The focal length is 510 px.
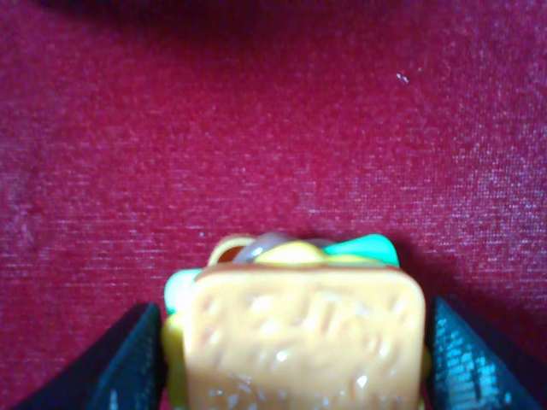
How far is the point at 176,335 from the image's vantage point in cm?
10.7

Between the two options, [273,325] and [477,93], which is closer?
[273,325]

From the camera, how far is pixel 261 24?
12.3 centimetres

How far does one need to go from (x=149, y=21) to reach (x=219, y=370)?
0.082 meters

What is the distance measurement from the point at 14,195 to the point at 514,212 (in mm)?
127

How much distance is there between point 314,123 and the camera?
0.417 feet

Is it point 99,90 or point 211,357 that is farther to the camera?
point 99,90

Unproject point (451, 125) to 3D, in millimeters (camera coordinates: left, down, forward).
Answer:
(-43, -20, 125)

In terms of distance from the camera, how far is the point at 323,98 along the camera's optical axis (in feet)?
0.413

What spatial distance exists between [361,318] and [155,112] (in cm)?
7.1

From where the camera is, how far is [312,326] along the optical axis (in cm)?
9.9

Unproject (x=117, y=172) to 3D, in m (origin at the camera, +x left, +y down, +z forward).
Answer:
(0.039, -0.009, 0.132)

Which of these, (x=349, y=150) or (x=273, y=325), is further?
(x=349, y=150)

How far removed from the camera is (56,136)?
0.431ft

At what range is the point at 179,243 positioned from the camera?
135mm

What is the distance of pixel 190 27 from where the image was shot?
12.4 centimetres

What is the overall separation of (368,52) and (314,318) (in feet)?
0.212

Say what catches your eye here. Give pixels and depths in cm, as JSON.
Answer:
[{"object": "sandwich", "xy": [303, 337], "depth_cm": 9.9}]
